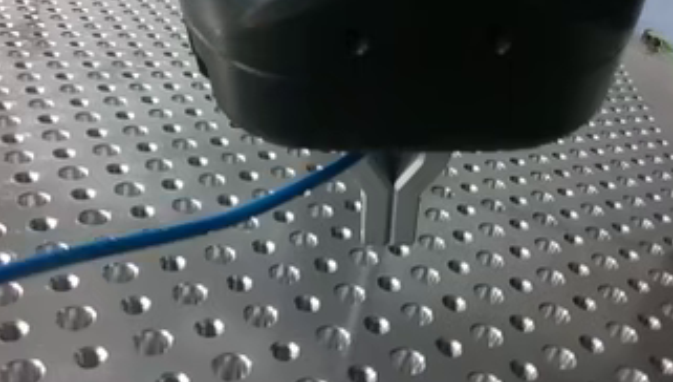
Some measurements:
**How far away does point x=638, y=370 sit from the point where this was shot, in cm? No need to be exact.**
18 centimeters

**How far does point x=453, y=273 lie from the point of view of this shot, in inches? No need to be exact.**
8 inches

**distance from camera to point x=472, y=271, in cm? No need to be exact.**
20 centimeters

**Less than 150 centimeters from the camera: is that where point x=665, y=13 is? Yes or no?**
Yes

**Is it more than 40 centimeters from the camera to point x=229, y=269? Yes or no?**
No

